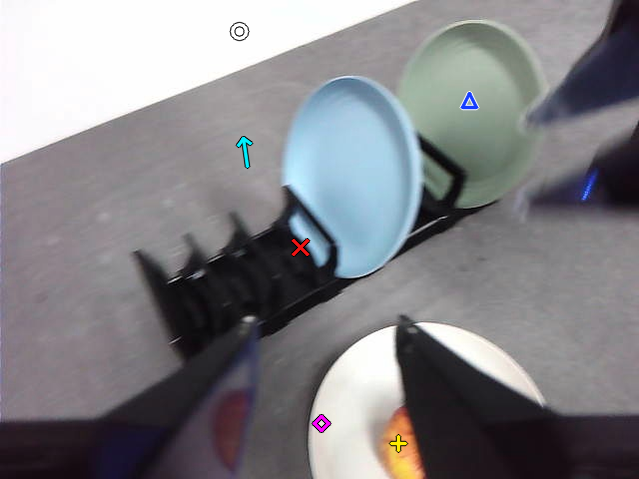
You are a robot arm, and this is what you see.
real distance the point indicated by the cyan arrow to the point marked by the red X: 251 mm
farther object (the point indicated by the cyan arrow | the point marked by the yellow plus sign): the point indicated by the cyan arrow
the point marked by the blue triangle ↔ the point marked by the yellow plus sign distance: 377 mm
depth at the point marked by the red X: 517 mm
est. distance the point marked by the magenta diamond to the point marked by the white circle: 644 mm
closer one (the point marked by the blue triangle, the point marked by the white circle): the point marked by the blue triangle
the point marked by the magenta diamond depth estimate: 397 mm
